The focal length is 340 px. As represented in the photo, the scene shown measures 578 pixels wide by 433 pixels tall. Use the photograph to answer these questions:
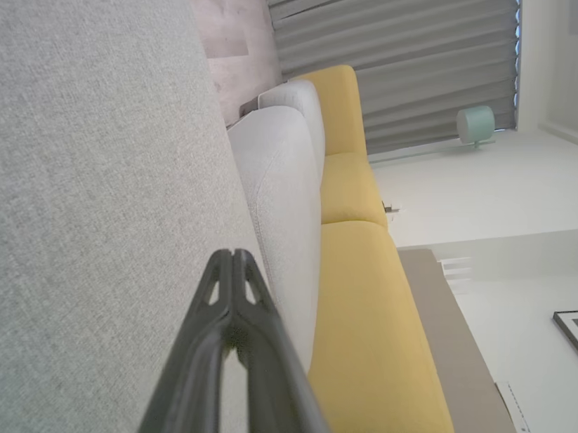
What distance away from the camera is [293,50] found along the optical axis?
3.462 m

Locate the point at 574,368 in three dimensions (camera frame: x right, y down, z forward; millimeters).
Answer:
(1077, 580, 1405)

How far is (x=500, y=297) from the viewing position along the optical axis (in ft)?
6.006

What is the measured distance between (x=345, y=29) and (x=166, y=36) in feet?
11.585

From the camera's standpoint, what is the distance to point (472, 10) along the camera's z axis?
324.5cm

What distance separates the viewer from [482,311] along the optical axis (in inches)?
68.91

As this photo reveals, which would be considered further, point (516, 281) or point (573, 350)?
point (516, 281)

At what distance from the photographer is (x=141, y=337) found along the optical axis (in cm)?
17.4

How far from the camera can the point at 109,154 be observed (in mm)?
173

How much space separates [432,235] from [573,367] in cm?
90.2

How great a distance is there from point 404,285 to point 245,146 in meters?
0.812

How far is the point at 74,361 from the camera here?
0.132m

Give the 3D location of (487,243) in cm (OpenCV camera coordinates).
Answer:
(104.1, 14.6, 199.2)

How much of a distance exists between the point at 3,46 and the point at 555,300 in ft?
7.186

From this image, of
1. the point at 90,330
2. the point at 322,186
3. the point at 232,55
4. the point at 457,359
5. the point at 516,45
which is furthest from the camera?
the point at 516,45

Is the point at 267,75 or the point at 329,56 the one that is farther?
the point at 329,56

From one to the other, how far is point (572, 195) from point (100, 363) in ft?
9.201

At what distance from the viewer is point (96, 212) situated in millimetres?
156

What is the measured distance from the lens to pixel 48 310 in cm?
12.3

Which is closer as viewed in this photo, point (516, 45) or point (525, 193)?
point (525, 193)

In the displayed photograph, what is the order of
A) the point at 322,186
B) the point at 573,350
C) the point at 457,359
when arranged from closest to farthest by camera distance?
1. the point at 457,359
2. the point at 573,350
3. the point at 322,186

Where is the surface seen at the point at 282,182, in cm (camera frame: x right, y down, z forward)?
(-1.7, -7.8, 81.7)

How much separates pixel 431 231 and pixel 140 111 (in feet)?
7.119
